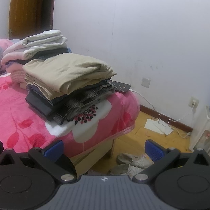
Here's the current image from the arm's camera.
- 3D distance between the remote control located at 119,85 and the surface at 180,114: 94.1 cm
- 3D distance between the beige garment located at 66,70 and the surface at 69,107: 8.8 cm
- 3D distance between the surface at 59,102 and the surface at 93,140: 15.0 cm
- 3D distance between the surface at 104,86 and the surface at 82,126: 13.4 cm
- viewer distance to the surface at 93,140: 36.4 cm
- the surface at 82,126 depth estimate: 31.6 cm
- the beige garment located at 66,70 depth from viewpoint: 27.3 cm
